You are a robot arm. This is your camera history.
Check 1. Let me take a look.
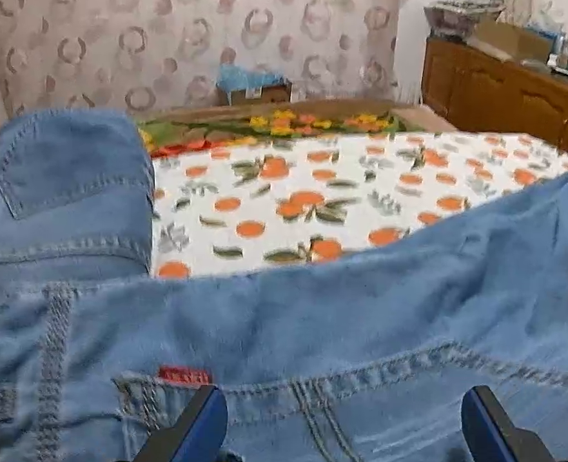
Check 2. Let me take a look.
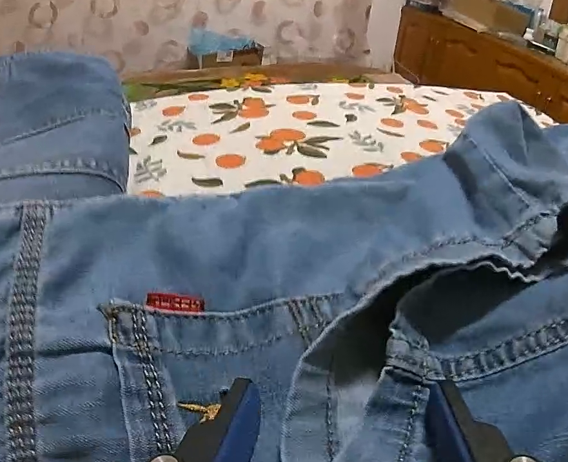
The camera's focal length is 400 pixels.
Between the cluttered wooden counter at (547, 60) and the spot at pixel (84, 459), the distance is 1.72 m.
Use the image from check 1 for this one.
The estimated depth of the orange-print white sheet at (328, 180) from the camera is 0.33 m.
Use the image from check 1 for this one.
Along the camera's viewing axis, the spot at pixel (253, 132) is 1.13 m out.
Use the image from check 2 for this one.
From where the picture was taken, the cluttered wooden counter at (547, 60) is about 1.22 m away.
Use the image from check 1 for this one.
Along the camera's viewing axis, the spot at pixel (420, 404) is 0.13 m out.
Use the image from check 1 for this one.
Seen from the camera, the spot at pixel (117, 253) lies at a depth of 0.19 m.
